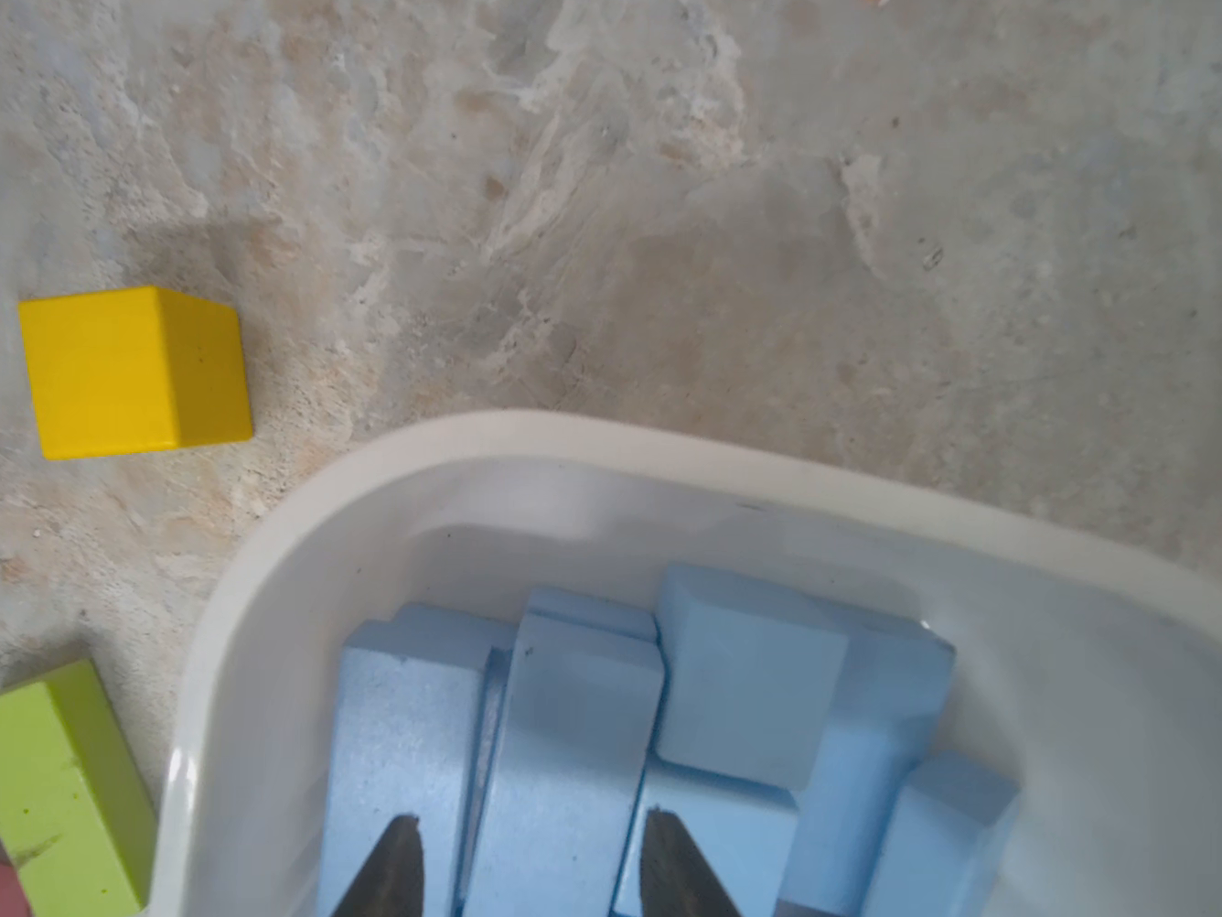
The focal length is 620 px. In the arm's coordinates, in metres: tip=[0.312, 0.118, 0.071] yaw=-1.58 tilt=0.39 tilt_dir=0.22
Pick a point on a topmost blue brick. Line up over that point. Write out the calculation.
Topmost blue brick: pixel (562, 746)
Where the gripper would land: (549, 747)
Gap right in the picture ≈ 0.003 m
Gap up in the picture ≈ 0.001 m
Picture right, in the arm's axes = (cos(yaw), sin(yaw)) = (cos(-1.58), sin(-1.58)) = (-0.009, -1.000)
Picture up, in the arm's axes = (-sin(yaw), cos(yaw)) = (1.000, -0.009)
Move = gap right × picture right + gap up × picture up = 0.003 × (-0.009, -1.000) + 0.001 × (1.000, -0.009) = (0.001, -0.003) m
Target = tip + move = (0.312, 0.118) + (0.001, -0.003) = (0.313, 0.115) m
Length of the move = √(0.001² + (-0.003)²) = 0.003 m
Already lined up (within 0.02 m)? 0.003 < 0.02, so yes
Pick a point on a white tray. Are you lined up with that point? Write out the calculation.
White tray: pixel (270, 572)
Where the gripper would land: (549, 747)
Gap right in the picture ≈ -0.036 m
Gap up in the picture ≈ 0.041 m
Picture right, in the arm's axes = (cos(yaw), sin(yaw)) = (cos(-1.58), sin(-1.58)) = (-0.009, -1.000)
Picture up, in the arm's axes = (-sin(yaw), cos(yaw)) = (1.000, -0.009)
Move = gap right × picture right + gap up × picture up = -0.036 × (-0.009, -1.000) + 0.041 × (1.000, -0.009) = (0.041, 0.036) m
Target = tip + move = (0.312, 0.118) + (0.041, 0.036) = (0.353, 0.154) m
Length of the move = √(0.041² + 0.036²) = 0.055 m
Lined up (within 0.02 m)? 0.055 ≥ 0.02, so no
